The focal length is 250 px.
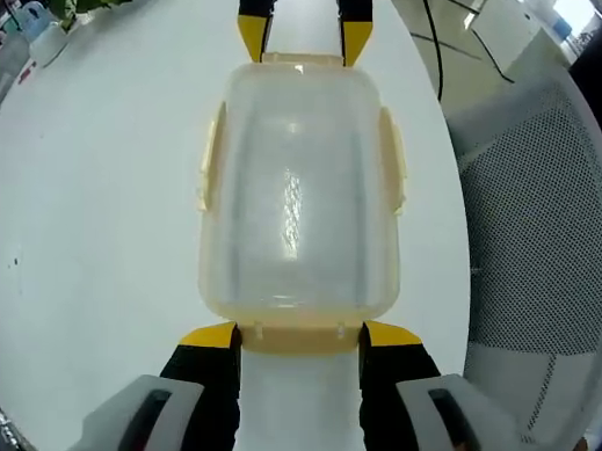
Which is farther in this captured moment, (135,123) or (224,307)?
(135,123)

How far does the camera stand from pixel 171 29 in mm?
258

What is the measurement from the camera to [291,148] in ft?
0.67

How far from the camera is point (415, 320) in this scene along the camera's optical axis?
7.63 inches

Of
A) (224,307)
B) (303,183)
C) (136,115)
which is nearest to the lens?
(224,307)

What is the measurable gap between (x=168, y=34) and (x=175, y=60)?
0.302 feet

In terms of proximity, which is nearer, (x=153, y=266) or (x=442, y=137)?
(x=153, y=266)

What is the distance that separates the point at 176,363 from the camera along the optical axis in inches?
2.77

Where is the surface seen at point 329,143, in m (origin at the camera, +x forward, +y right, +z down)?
(0.207, 0.025, -0.072)

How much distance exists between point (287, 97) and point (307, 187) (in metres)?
0.09

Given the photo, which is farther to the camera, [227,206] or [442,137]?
[442,137]

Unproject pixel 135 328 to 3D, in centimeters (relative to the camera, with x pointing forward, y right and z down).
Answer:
(17.9, -15.7, 10.0)

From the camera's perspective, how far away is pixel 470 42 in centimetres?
145.8

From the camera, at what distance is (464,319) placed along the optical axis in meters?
0.20

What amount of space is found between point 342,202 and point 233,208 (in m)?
0.09

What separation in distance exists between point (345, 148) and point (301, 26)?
0.731 ft

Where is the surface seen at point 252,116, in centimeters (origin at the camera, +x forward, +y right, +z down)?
(20.8, -4.6, -10.0)

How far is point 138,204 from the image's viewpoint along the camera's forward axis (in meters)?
0.20

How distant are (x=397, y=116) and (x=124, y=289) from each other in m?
0.33

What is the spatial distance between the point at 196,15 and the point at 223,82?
0.21 m

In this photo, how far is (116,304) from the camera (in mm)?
182

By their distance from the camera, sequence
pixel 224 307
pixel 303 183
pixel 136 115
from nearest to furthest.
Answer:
pixel 224 307 < pixel 303 183 < pixel 136 115

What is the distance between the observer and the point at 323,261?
0.633 ft
